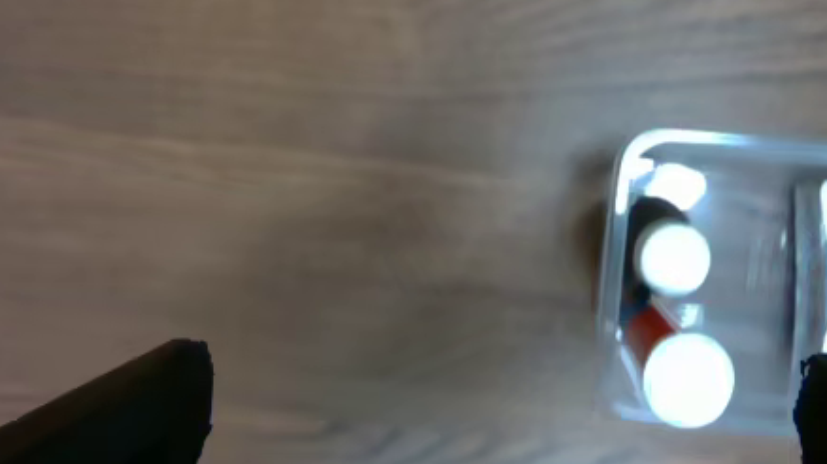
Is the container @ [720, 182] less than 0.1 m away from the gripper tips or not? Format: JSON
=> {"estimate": false}
